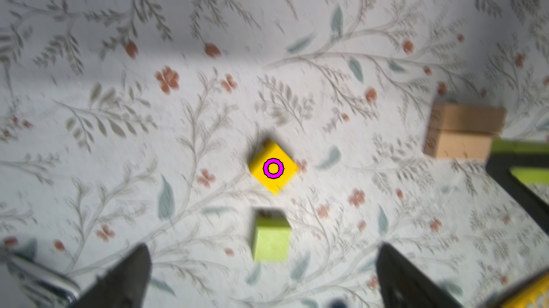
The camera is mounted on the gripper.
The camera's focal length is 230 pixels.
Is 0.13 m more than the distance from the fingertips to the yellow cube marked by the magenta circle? yes
